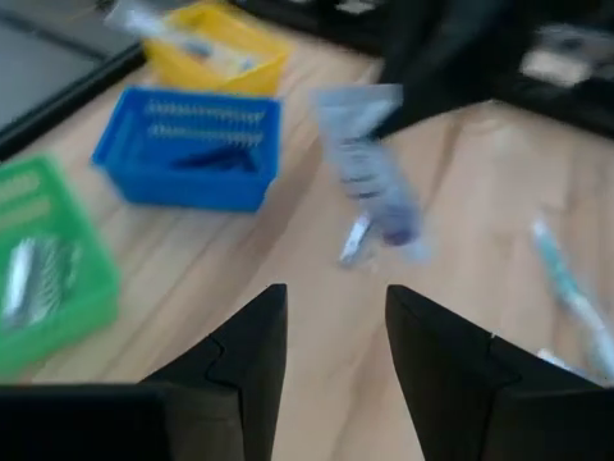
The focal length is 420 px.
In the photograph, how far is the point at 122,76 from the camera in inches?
19.27

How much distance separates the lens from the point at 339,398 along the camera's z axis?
0.966 ft

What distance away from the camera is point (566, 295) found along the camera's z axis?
36.4 cm

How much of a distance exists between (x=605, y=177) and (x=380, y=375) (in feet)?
1.247

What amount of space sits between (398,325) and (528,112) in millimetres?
557

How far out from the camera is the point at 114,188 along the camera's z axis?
1.277 ft

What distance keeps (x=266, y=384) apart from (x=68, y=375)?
268 mm

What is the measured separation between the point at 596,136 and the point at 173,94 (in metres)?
0.517

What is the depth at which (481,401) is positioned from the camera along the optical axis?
6.0 cm

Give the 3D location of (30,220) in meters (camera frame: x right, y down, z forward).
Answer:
(-0.235, -0.008, 0.346)

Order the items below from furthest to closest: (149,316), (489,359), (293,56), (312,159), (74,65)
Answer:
(74,65)
(293,56)
(312,159)
(149,316)
(489,359)

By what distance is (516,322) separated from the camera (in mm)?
349

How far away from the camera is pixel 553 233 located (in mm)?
417

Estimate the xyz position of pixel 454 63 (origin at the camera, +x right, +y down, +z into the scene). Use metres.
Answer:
(0.061, -0.069, 0.172)

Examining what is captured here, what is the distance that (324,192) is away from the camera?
41.7 centimetres

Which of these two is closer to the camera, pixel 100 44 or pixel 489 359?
pixel 489 359

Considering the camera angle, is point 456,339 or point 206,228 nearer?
point 456,339
